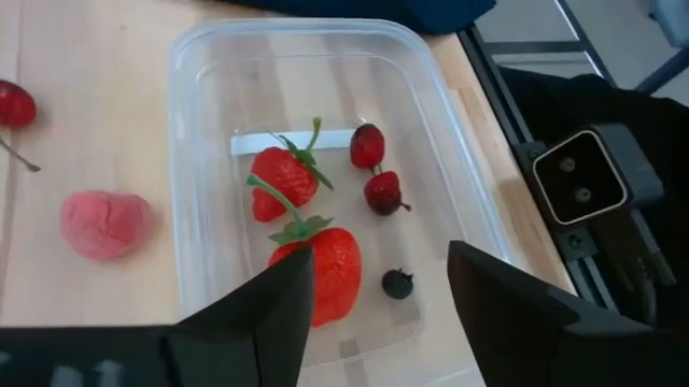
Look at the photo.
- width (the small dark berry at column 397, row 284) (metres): 0.015
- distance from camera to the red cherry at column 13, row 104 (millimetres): 159
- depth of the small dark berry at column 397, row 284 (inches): 6.7
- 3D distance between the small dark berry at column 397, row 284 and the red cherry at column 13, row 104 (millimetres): 198
